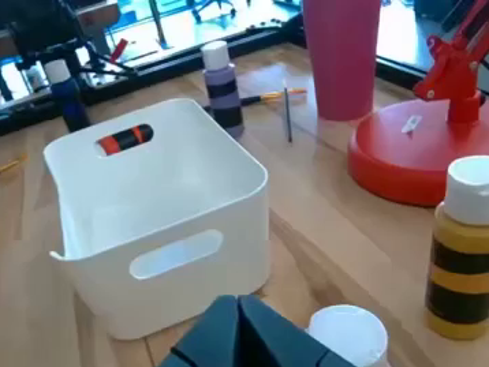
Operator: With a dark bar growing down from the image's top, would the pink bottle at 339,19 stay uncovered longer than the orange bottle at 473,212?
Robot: no
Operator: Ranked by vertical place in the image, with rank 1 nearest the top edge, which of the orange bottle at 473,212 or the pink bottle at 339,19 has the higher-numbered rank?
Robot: the orange bottle
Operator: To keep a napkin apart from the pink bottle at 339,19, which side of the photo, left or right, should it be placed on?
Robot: left
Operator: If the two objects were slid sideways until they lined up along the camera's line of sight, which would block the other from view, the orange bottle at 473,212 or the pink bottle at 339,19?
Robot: the orange bottle
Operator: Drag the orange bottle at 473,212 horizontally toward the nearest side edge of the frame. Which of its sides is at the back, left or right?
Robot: left
